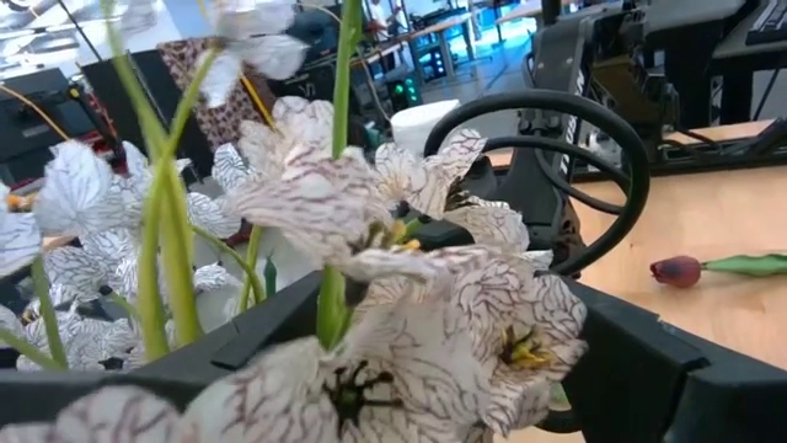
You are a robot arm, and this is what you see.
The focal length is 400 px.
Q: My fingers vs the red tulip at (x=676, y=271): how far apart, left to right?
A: right: 282 mm
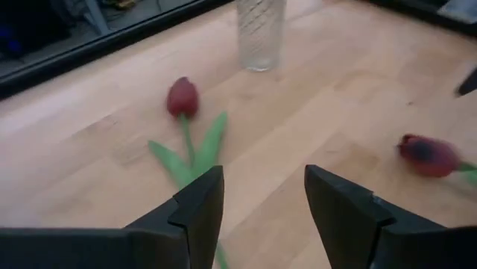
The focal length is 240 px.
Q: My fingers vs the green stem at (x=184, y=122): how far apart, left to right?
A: left: 70 mm
